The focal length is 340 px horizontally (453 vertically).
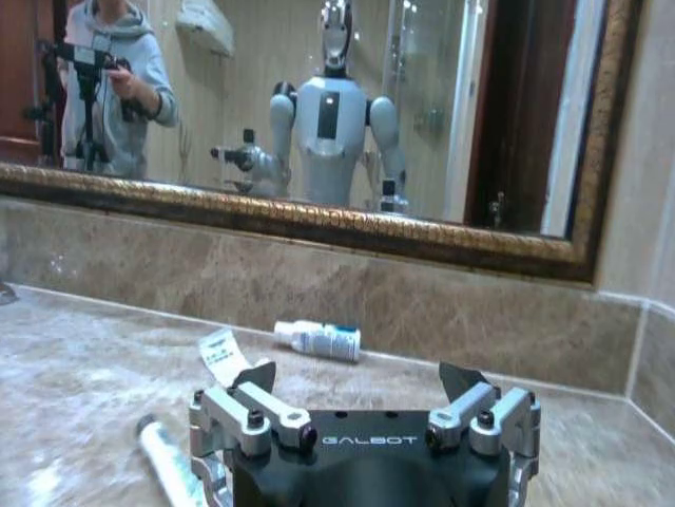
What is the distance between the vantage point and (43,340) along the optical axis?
0.501 meters

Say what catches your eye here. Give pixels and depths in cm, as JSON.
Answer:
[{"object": "stick", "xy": [170, 461], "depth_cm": 30.3}, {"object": "wrapper", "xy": [222, 354], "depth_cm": 50.4}, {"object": "tube", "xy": [315, 340], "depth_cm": 54.4}]

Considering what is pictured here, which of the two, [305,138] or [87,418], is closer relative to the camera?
[87,418]

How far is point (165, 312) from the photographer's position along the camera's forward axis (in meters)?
0.629

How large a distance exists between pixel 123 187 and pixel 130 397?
31.3cm

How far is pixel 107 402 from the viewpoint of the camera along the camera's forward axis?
0.397 m

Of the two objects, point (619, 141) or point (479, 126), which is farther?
point (479, 126)

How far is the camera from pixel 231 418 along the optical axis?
131 millimetres

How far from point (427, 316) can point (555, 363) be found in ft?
0.688

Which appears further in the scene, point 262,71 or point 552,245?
point 262,71

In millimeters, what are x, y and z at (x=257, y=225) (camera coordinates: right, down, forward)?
(-141, -45, 585)

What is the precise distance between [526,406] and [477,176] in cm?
156.3

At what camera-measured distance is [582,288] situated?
21.03 inches

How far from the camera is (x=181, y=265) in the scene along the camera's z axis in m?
0.614

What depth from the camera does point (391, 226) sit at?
0.545 metres

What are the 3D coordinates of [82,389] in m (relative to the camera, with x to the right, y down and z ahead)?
(-0.313, 0.117, 0.413)

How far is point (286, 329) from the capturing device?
1.820ft

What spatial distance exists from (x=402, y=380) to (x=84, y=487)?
386mm
